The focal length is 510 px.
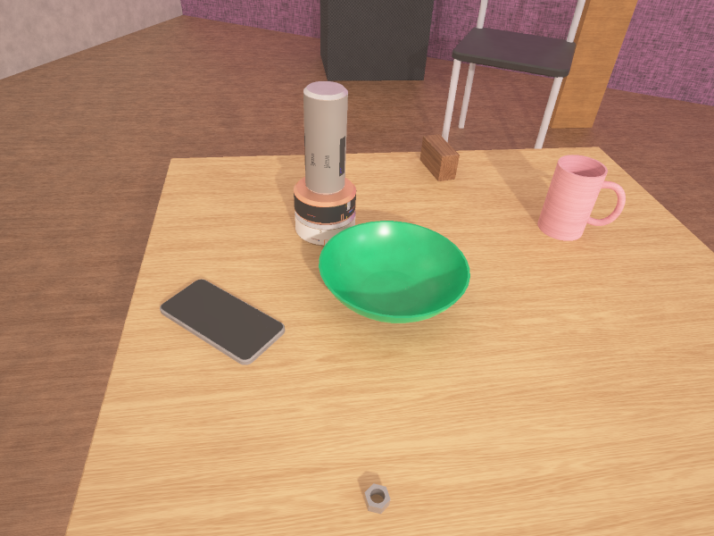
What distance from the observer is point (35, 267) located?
157.4 centimetres

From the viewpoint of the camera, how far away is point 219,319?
1.885ft

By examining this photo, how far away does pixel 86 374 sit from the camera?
127.5 centimetres

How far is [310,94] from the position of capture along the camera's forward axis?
589 millimetres

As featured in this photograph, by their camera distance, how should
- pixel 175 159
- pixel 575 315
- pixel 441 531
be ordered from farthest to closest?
1. pixel 175 159
2. pixel 575 315
3. pixel 441 531

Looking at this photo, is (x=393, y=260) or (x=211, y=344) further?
(x=393, y=260)

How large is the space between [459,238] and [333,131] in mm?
244

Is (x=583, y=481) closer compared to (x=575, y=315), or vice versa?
(x=583, y=481)

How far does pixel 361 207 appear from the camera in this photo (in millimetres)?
778

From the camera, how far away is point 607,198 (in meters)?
0.831

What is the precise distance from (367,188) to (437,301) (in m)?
0.286

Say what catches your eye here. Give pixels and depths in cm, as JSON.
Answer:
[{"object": "block", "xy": [439, 157], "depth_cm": 82.9}, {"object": "mug", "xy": [576, 197], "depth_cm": 69.0}, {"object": "can", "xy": [324, 204], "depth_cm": 65.6}, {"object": "nut", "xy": [378, 491], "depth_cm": 43.3}]

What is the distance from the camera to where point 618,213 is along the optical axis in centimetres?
70.5

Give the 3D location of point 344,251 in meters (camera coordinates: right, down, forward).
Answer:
(-0.017, -0.021, 0.650)

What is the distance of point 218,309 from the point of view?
1.923 ft

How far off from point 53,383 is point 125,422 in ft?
3.100

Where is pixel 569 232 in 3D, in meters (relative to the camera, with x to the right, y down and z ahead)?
(0.305, -0.050, 0.726)

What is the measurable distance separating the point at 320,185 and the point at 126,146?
1861mm
